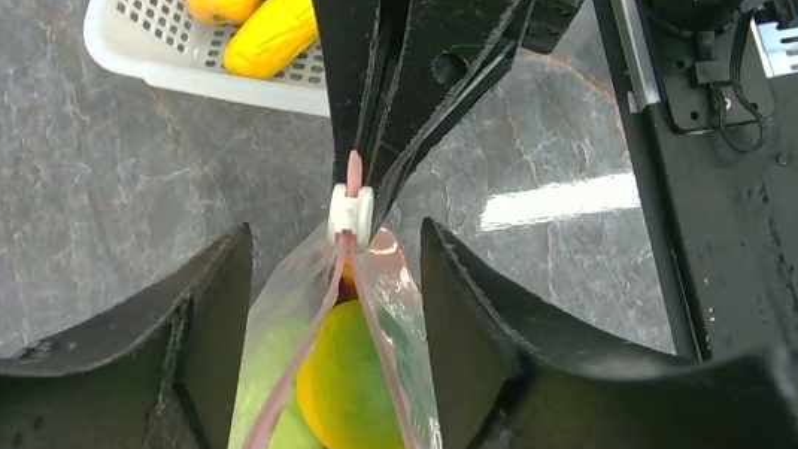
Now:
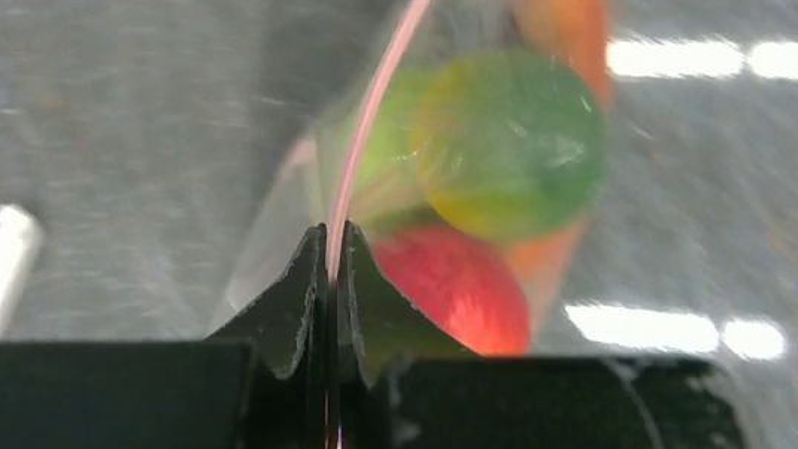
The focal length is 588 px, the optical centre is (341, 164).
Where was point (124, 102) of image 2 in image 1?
hidden
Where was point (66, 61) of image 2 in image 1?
out of view
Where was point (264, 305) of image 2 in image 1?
on the gripper
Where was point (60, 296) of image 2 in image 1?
out of view
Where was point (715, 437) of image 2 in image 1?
on the gripper
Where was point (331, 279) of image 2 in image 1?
on the gripper
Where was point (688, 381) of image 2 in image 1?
on the gripper
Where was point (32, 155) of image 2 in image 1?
out of view
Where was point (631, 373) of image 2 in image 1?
on the gripper
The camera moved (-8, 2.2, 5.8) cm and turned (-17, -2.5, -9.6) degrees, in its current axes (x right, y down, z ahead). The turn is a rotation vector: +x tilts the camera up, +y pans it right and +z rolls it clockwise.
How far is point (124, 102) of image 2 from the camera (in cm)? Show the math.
In image 1: hidden, so can't triangulate
Depth by eye ≈ 45.3 cm
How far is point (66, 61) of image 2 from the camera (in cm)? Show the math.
In image 1: out of view, so can't triangulate
Depth by eye ≈ 46.3 cm
